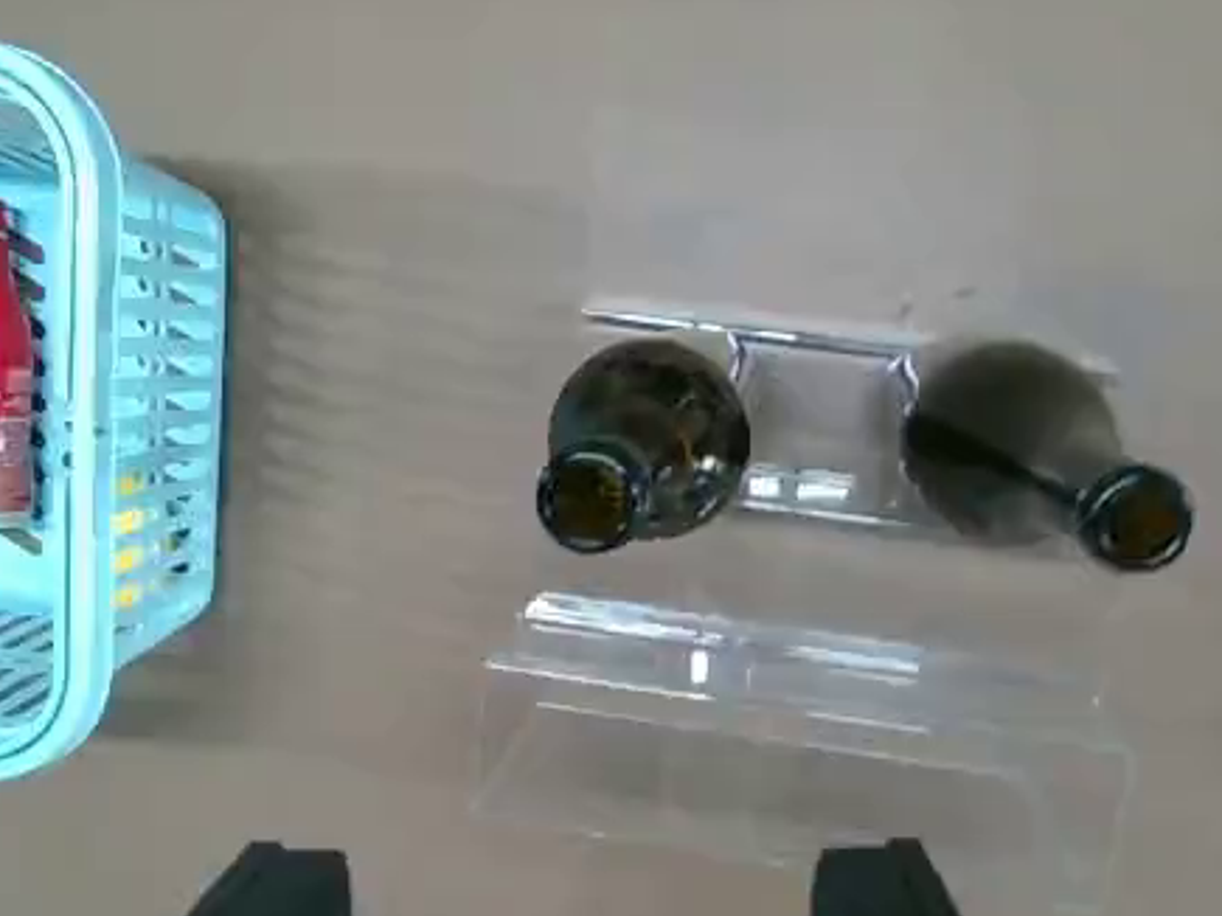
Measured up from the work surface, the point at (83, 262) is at 17.7 centimeters.
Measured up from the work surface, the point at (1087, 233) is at 0.0 centimeters.
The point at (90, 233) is 17.7 centimeters above the work surface.
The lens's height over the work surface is 61.0 centimeters.
